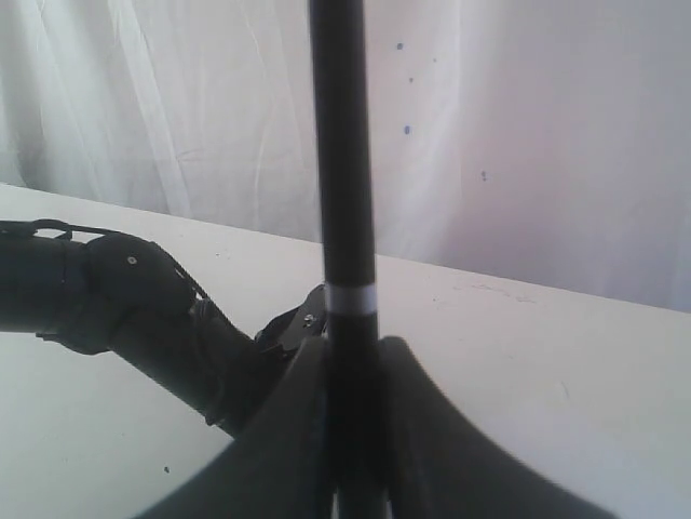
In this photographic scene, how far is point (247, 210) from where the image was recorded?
3.114ft

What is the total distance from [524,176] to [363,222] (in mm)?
598

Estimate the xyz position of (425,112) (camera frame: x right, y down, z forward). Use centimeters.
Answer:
(10.5, -16.0, 68.7)

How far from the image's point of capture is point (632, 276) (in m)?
0.639

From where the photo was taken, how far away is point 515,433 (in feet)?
1.405

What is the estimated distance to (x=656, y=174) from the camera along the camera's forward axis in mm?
577

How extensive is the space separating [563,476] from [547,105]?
39.1 cm

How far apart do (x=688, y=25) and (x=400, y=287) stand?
389 millimetres

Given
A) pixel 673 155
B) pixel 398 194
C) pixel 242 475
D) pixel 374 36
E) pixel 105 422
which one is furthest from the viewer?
pixel 398 194

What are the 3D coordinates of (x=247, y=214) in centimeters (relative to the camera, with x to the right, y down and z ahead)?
(-17.4, -4.1, 95.3)

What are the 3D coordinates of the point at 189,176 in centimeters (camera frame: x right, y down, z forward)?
(-28.7, -11.2, 98.8)

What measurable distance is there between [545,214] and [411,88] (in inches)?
9.09

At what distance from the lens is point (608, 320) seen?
54.5cm

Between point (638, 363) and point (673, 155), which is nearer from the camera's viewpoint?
point (638, 363)

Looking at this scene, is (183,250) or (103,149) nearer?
(183,250)

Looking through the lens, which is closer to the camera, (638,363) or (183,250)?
(638,363)

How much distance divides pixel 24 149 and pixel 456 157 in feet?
3.553

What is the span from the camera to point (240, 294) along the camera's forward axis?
65.5 centimetres

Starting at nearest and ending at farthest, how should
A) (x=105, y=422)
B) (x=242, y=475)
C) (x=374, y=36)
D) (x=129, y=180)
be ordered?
(x=242, y=475) → (x=105, y=422) → (x=374, y=36) → (x=129, y=180)

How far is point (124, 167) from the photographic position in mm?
1086

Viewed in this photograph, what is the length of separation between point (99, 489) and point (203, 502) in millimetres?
428

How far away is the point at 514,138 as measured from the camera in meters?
0.635

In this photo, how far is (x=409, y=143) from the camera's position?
717mm
